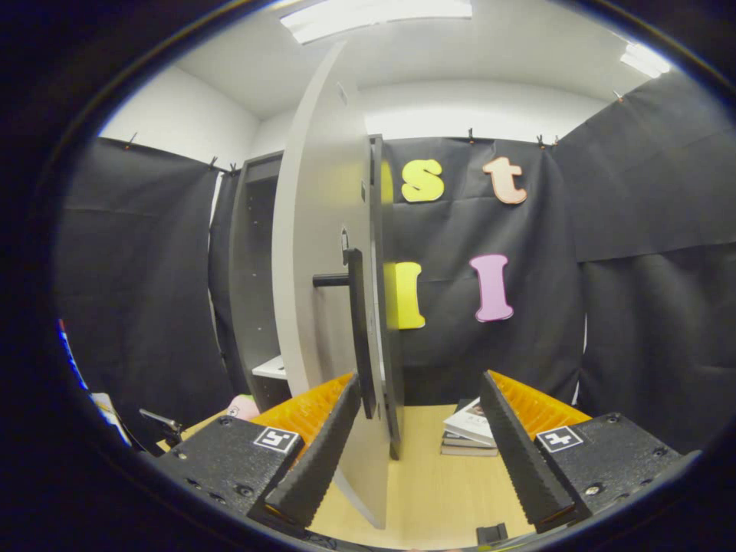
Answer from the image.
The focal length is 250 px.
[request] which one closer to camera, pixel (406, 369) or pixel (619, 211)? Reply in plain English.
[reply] That's pixel (619, 211).
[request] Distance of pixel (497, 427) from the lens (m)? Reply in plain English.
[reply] Approximately 0.089 m.
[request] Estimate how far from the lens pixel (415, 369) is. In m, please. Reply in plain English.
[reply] Its depth is about 0.958 m.
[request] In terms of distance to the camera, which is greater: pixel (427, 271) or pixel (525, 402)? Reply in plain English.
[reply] The farther one is pixel (427, 271).
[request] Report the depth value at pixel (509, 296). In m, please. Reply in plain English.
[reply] Approximately 0.846 m.
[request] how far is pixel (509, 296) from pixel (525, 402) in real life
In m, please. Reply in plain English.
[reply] I'd say 0.897 m.
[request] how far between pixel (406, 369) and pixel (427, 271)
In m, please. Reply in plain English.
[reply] approx 0.482 m
